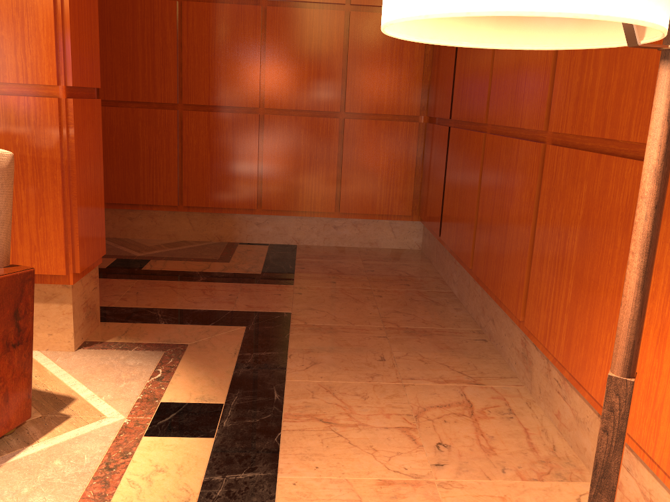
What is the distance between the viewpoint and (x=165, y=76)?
175 inches

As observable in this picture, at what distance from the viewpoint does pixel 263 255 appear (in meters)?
4.46

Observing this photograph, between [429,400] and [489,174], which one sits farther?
[489,174]

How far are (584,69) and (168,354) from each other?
6.81ft

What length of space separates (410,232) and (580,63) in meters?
2.91

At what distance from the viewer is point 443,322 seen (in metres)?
3.28

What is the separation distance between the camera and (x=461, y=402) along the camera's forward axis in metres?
2.41

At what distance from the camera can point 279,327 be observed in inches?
121

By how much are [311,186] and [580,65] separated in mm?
2876

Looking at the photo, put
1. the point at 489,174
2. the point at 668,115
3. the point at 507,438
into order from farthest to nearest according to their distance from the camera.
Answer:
the point at 489,174
the point at 507,438
the point at 668,115

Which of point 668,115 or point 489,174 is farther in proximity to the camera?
point 489,174

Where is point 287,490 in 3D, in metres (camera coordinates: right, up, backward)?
(-0.14, -0.73, -1.82)

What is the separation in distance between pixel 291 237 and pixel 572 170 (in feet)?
9.97

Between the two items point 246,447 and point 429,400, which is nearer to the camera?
point 246,447

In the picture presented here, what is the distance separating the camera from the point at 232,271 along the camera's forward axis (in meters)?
4.01

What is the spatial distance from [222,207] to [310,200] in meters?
0.71

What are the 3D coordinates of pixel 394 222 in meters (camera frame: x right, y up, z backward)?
(0.49, 0.23, -4.85)

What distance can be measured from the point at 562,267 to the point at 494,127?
1115mm

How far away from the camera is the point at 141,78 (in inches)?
175

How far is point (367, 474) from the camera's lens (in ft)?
6.29

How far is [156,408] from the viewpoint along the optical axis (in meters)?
2.25

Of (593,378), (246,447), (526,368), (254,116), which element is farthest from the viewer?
(254,116)

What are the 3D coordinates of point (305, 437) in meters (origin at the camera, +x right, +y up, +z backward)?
(-0.11, -0.66, -2.10)
